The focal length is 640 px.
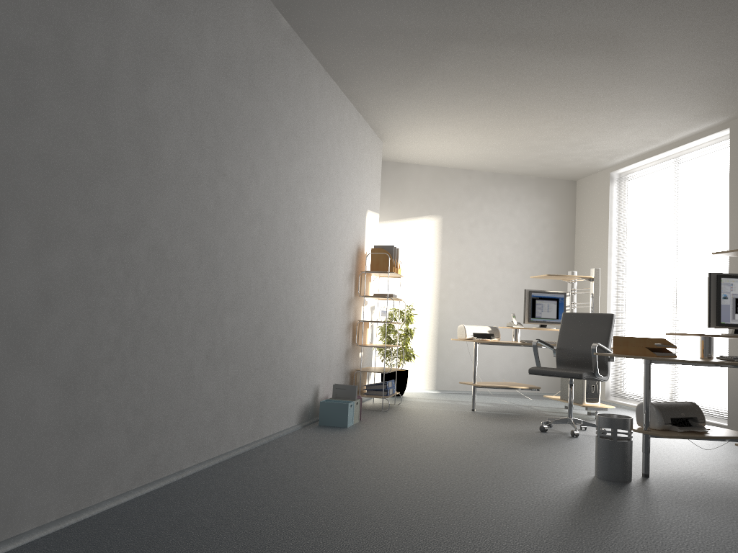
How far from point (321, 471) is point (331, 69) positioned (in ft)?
11.1

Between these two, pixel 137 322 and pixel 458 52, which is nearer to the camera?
pixel 137 322

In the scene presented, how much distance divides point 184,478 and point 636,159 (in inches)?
255

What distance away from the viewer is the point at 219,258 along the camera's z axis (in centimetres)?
372

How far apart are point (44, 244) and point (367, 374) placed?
506cm

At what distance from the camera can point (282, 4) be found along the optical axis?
436 centimetres

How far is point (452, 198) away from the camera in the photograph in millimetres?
8545

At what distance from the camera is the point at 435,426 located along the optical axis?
215 inches

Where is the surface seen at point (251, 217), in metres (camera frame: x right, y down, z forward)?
(-0.76, -0.38, 4.12)

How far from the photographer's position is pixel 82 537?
2393mm

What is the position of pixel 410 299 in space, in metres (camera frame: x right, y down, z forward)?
(0.54, 0.31, 8.34)

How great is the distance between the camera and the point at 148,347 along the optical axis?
3.06 metres

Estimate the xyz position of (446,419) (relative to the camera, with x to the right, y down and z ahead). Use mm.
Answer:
(719, 1327, 5928)

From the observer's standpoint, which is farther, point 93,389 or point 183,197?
point 183,197

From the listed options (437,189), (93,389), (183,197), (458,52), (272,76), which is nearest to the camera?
(93,389)

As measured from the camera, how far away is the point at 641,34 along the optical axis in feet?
14.9

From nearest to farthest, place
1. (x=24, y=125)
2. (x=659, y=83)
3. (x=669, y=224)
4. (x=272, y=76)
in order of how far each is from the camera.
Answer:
(x=24, y=125)
(x=272, y=76)
(x=659, y=83)
(x=669, y=224)

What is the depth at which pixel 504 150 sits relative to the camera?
764 centimetres

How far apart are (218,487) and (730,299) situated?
3.48 meters

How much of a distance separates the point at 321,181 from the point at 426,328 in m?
3.47

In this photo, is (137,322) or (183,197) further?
(183,197)

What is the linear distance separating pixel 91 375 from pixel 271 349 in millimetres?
1895

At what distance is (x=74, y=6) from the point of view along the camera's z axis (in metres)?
2.51
